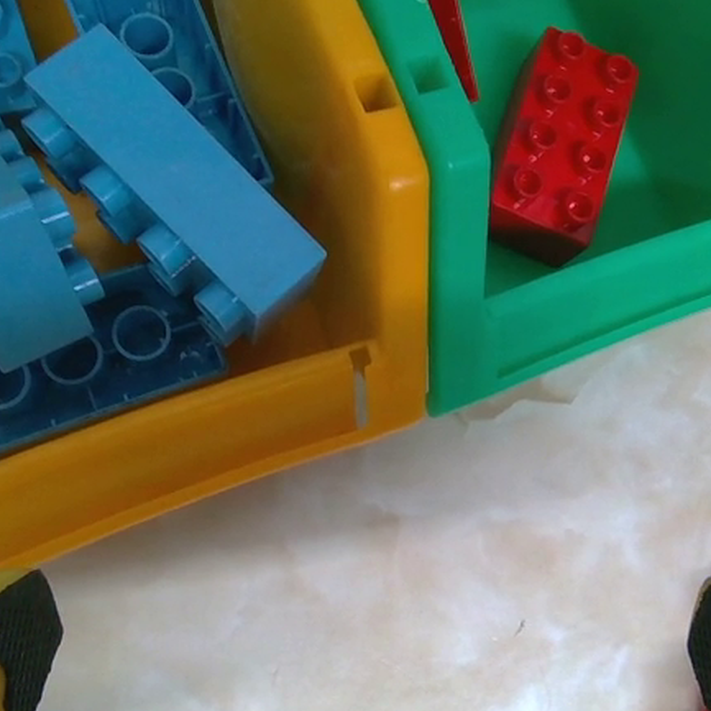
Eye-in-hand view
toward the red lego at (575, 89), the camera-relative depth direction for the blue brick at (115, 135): farther
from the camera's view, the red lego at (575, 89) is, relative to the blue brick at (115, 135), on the right.
